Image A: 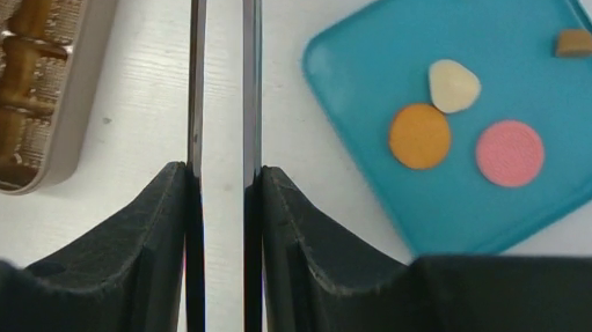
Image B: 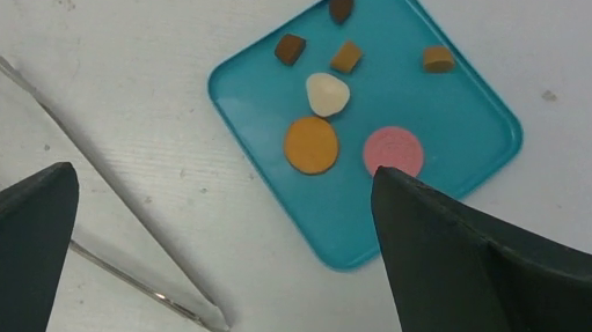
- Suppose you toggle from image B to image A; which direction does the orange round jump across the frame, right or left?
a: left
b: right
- b
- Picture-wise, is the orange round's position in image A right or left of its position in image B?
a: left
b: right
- b
